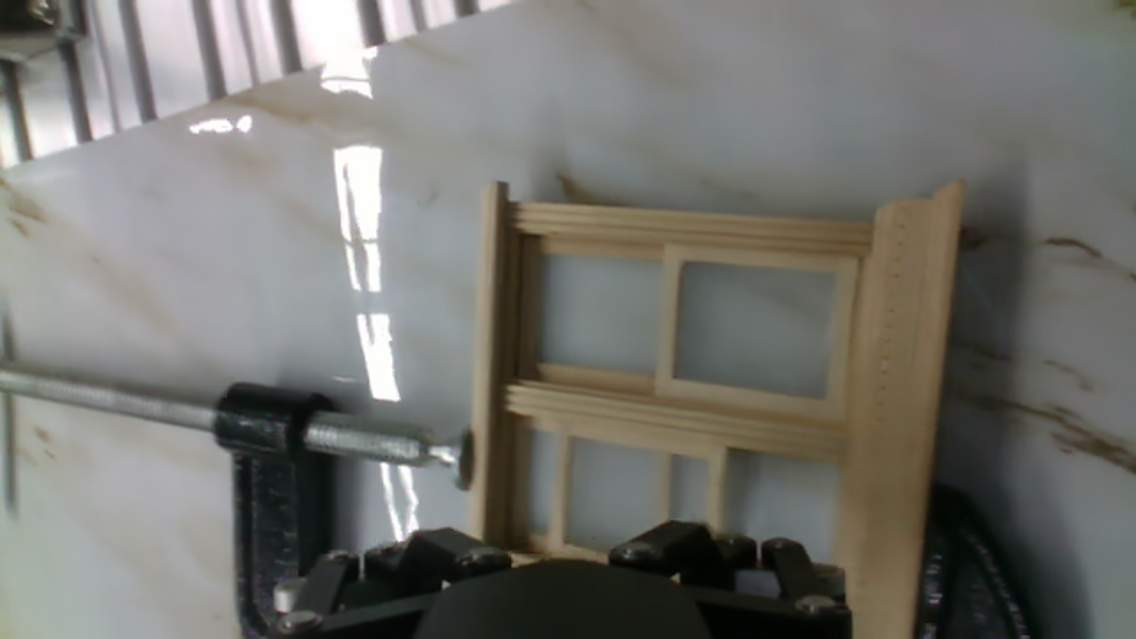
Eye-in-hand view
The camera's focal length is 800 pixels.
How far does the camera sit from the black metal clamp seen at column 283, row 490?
0.318 meters

